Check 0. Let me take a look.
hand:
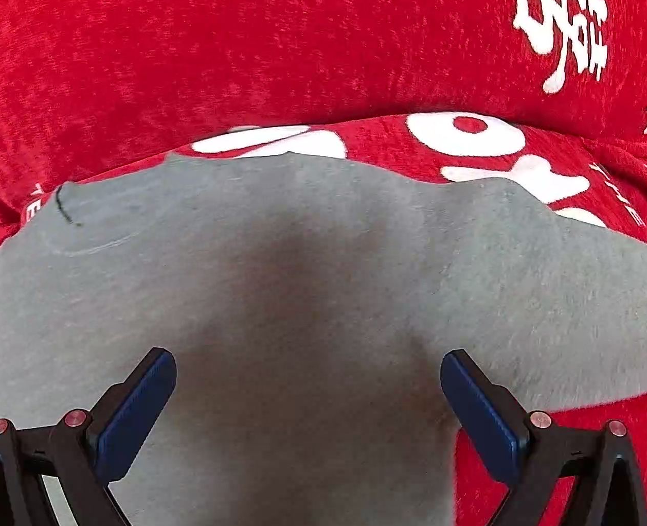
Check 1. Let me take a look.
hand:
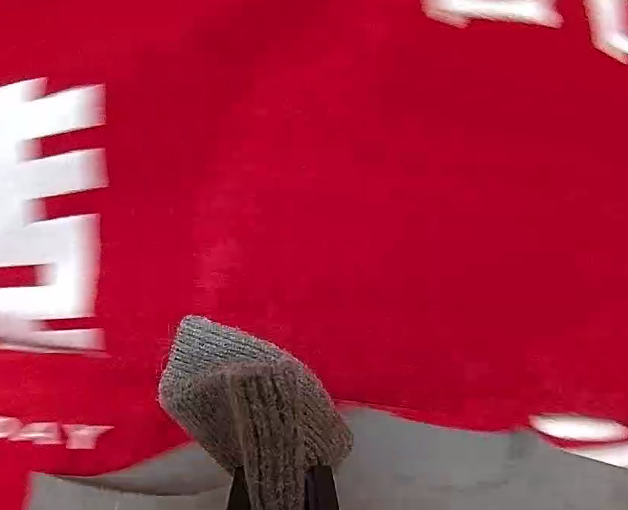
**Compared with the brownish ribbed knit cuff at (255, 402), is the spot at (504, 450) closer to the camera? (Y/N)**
N

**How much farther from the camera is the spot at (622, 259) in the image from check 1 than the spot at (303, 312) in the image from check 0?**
11.4 centimeters

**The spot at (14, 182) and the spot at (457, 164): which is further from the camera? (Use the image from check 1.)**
The spot at (14, 182)

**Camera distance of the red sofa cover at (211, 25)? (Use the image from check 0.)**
About 16.0 centimeters

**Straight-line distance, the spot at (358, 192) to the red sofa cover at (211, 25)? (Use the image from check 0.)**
About 15.4 centimeters

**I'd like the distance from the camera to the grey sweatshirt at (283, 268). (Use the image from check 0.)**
About 16.8 centimeters

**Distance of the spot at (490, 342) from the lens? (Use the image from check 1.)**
About 30.5 centimeters

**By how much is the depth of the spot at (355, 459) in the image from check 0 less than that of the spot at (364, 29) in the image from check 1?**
16.6 centimeters

